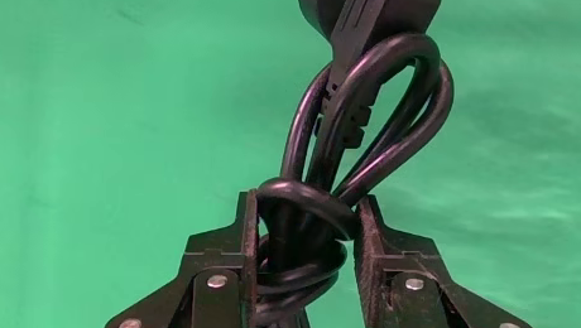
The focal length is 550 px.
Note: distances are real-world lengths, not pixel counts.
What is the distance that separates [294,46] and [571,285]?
16.9 centimetres

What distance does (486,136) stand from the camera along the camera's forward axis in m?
0.251

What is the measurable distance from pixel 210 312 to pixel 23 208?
0.236 metres

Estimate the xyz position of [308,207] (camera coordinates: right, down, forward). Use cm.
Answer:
(0.5, 1.2, 15.1)

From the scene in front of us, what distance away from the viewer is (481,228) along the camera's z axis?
0.834 ft

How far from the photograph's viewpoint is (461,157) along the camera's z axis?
0.834ft

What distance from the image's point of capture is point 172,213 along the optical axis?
0.284m

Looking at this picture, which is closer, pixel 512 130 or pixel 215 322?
pixel 215 322

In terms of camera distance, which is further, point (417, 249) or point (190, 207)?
point (190, 207)

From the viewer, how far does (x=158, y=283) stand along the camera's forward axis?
0.288m

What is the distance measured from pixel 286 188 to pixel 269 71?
0.422 feet

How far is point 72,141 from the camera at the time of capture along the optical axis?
29.2 centimetres

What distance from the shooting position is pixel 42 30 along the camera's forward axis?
0.291 m

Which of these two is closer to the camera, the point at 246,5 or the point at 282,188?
the point at 282,188

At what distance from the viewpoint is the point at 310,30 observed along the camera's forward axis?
0.264 meters

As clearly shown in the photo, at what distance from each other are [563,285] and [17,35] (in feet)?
0.987

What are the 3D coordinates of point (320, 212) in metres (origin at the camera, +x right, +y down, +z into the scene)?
(0.008, 0.014, 0.151)
